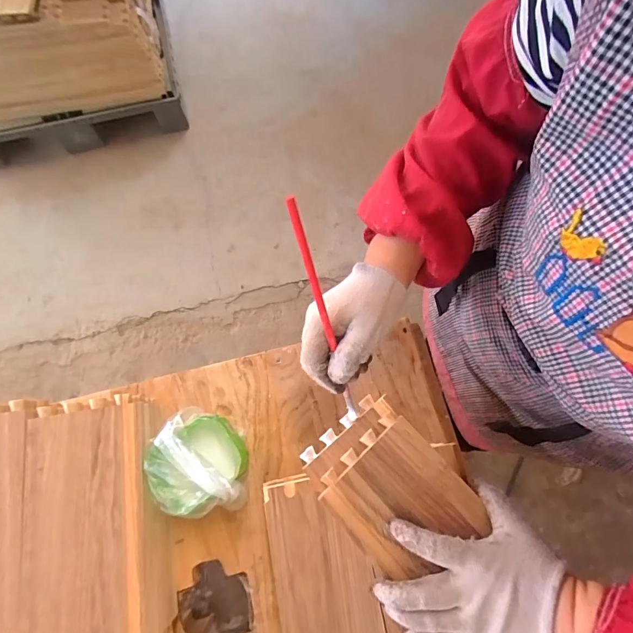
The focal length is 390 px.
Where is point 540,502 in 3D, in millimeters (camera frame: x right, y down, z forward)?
(694, 574, 1205)

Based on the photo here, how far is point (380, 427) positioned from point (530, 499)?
1.093m

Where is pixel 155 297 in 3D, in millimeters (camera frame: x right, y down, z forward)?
(-590, -72, 1432)

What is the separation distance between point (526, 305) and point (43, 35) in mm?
1709

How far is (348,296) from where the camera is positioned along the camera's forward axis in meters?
0.345

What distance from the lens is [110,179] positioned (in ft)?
5.464

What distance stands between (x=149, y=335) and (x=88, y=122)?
963 mm

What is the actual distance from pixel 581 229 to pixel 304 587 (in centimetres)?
38.9

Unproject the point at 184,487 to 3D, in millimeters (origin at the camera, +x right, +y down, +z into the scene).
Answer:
(-138, 178, 413)

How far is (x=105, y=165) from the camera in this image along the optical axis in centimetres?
170.5

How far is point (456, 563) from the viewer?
335mm

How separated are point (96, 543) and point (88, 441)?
9.8cm

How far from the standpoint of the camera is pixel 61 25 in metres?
1.259

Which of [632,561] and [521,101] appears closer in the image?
[521,101]

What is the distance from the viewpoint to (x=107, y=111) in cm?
158.3

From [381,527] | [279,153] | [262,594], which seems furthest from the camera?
[279,153]

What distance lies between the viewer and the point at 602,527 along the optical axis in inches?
46.78

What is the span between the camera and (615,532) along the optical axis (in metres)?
1.190

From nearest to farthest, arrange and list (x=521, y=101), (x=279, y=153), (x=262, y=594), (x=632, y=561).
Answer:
(x=521, y=101) → (x=262, y=594) → (x=632, y=561) → (x=279, y=153)

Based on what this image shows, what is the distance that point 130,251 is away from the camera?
1448mm

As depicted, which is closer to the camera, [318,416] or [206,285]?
[318,416]

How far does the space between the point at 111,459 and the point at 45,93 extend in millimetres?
1654

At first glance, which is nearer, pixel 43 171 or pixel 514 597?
pixel 514 597
